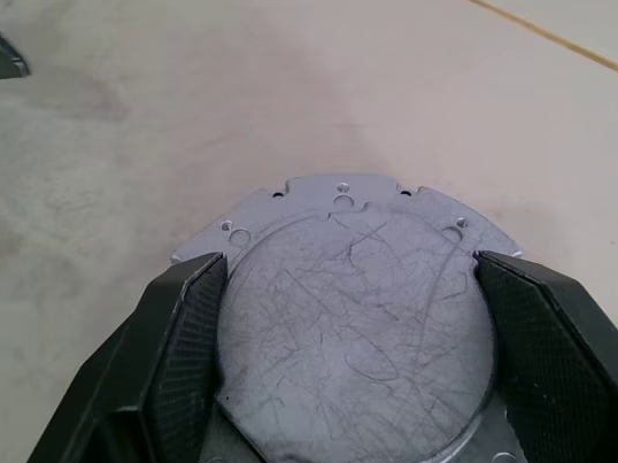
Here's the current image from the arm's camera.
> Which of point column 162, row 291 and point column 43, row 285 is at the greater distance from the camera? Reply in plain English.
In this photo, of point column 162, row 291 and point column 43, row 285, the more distant one is point column 43, row 285.
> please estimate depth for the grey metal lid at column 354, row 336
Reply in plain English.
Relative to the camera, the grey metal lid at column 354, row 336 sits at a depth of 88 millimeters.
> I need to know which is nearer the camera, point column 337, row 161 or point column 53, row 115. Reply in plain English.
Comparing point column 337, row 161 with point column 53, row 115, the nearer to the camera is point column 337, row 161.
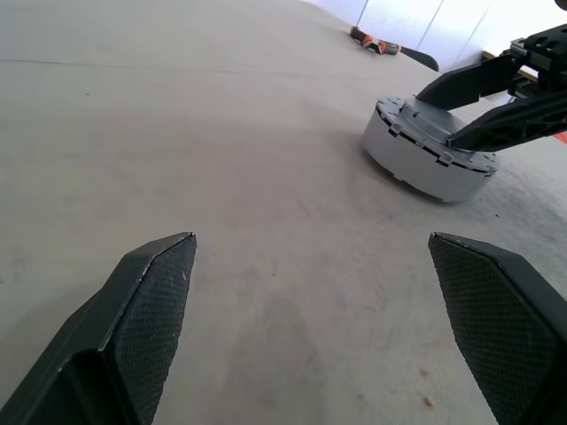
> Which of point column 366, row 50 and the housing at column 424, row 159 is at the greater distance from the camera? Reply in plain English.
In this photo, of point column 366, row 50 and the housing at column 424, row 159, the more distant one is point column 366, row 50.
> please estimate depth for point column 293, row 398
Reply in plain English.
Relative to the camera, point column 293, row 398 sits at a depth of 106 millimeters.
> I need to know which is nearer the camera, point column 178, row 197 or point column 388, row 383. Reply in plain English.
Comparing point column 178, row 197 with point column 388, row 383, the nearer to the camera is point column 388, row 383.
